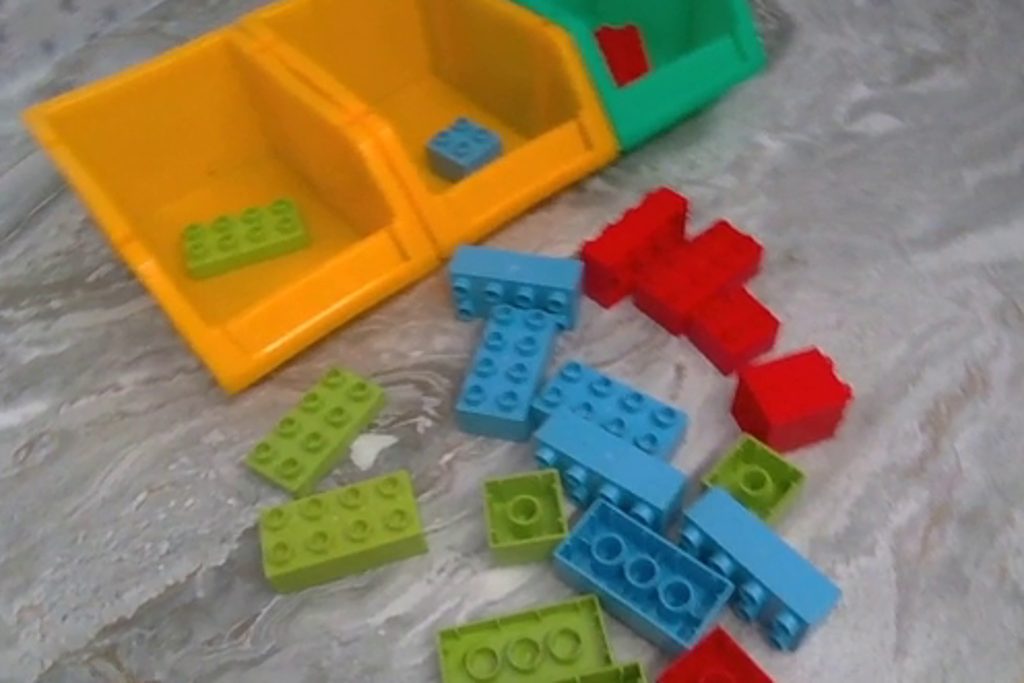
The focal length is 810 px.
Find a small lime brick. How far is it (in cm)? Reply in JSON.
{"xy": [764, 483], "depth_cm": 33.6}
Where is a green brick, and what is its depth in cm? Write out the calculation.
Pixel: (321, 539)
Opposite edges: (263, 554), (419, 511)
Size in pixels = √((419 - 263)² + (554 - 511)²) = 162 px
True size ≈ 6.3 cm
Depth = focal length · true size / size in pixels = 810 · 6.3 / 162 = 31.5 cm
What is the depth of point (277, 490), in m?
0.363
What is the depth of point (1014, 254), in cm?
43.2
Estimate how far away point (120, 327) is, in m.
0.420
